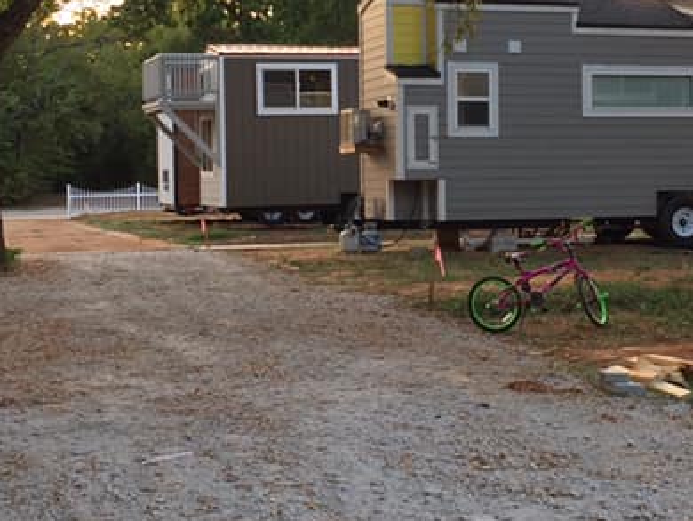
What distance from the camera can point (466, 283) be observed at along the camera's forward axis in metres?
15.7

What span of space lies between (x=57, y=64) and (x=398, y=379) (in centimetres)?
4438

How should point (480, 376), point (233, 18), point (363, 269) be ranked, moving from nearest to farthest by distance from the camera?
1. point (480, 376)
2. point (363, 269)
3. point (233, 18)

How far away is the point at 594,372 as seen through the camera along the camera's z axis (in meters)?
9.28

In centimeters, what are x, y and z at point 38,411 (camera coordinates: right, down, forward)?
(-169, 83, 830)

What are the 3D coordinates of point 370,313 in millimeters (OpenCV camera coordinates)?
(216, 465, 12965)

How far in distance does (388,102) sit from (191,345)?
9.54m

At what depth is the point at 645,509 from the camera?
577 cm

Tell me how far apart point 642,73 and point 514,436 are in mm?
13828

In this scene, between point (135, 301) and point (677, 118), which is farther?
point (677, 118)

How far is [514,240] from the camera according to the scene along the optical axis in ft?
65.7

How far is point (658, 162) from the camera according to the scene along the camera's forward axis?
67.2 feet

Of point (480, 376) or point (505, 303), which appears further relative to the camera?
point (505, 303)

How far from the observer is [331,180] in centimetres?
2727

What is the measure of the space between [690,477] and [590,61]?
14373 mm

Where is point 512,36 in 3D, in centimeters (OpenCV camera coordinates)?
(226, -305, 1971)

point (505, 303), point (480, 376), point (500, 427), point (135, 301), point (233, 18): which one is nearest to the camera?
point (500, 427)

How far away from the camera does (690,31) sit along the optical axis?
66.9ft

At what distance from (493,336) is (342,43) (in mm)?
41530

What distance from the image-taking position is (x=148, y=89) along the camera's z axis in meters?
28.8

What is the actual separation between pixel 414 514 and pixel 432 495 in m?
0.33

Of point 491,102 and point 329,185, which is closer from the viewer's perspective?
point 491,102

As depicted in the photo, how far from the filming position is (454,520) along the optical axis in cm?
565
